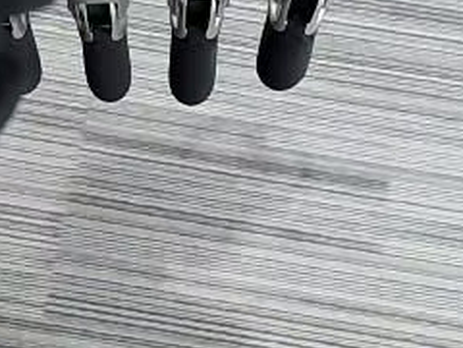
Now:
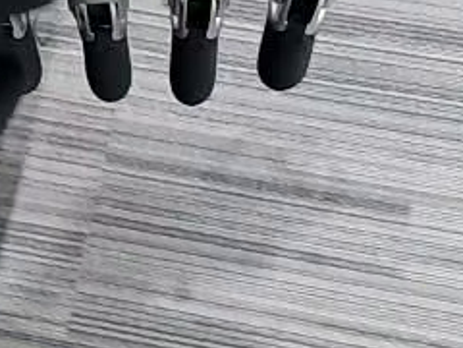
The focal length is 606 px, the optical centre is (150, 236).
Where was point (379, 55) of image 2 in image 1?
[357, 30]
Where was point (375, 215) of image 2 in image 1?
[353, 191]
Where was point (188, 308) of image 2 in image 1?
[167, 287]
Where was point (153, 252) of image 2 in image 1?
[131, 231]
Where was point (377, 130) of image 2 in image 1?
[354, 106]
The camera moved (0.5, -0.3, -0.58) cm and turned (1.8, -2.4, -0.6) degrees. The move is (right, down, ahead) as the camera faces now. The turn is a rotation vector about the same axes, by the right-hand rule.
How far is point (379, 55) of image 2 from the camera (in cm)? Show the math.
Same point in image 1: (357, 30)
Lens distortion: small
Without the rotation = (357, 30) rotated by (-1.8, 2.4, 0.6) degrees = (386, 50)
Disparity in x = 386 - 379 = 7 px, too small to triangulate
Depth by eye ~ 66.8 cm
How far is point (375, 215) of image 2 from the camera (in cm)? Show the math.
Same point in image 1: (353, 191)
Lens distortion: small
Without the rotation = (353, 191) rotated by (-1.8, 2.4, 0.6) degrees = (382, 212)
Disparity in x = 382 - 375 = 7 px, too small to triangulate
Depth by eye ~ 62.5 cm
